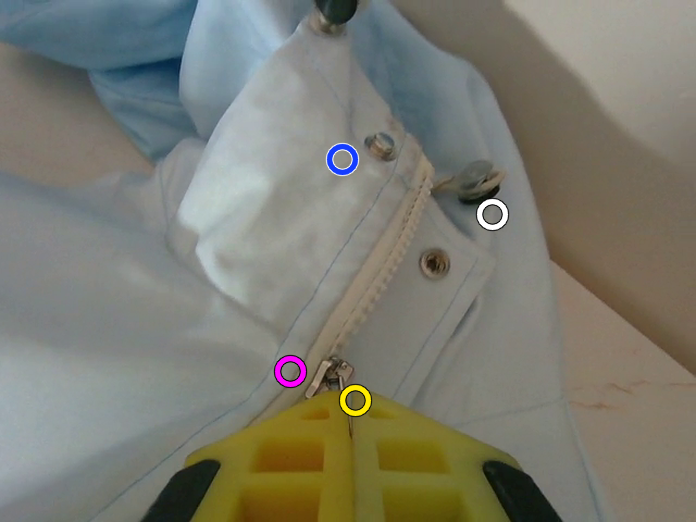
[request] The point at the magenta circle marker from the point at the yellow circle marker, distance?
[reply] 2.6 cm
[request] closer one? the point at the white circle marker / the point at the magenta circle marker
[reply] The point at the magenta circle marker
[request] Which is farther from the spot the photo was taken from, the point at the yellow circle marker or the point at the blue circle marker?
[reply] The point at the blue circle marker
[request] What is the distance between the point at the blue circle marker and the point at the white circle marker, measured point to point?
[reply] 9.4 cm
